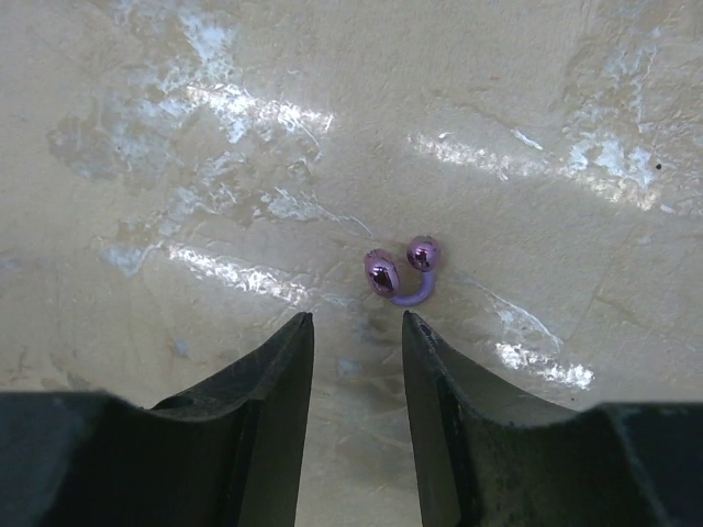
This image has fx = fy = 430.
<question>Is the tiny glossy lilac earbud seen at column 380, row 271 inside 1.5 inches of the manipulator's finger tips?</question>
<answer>yes</answer>
